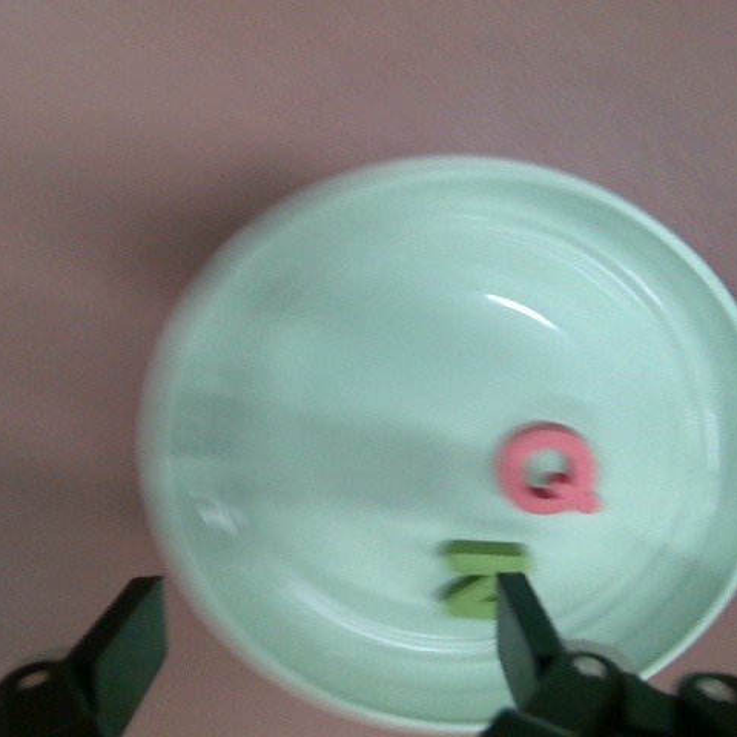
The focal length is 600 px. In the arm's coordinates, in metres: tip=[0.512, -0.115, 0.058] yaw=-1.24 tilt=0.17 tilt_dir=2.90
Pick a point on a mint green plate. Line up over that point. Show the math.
Mint green plate: pixel (421, 307)
Going straight down, the gripper lands at: (351, 496)
Gap right in the picture ≈ 0.024 m
Gap up in the picture ≈ 0.070 m
Picture right, in the arm's axes = (cos(yaw), sin(yaw)) = (cos(-1.24), sin(-1.24)) = (0.325, -0.946)
Picture up, in the arm's axes = (-sin(yaw), cos(yaw)) = (0.946, 0.325)
Move = gap right · picture right + gap up · picture up = 0.024 · (0.325, -0.946) + 0.070 · (0.946, 0.325) = (0.074, 0.000) m
Target = tip + move = (0.512, -0.115) + (0.074, 0.000) = (0.586, -0.115) m
Distance to move = √(0.074² + 0.000²) = 0.074 m
Lined up already (within 0.02 m)? 0.074 ≥ 0.02, so no
